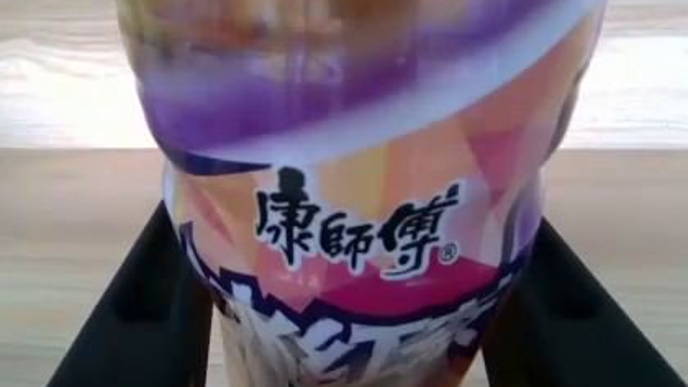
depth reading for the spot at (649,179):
390mm
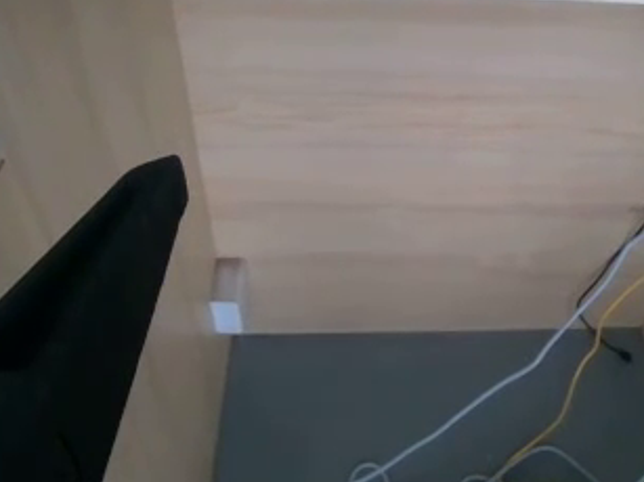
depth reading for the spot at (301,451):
1108mm
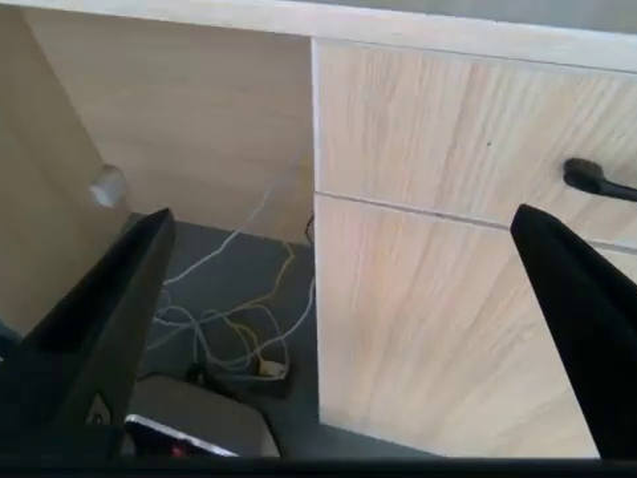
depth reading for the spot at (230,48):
845mm
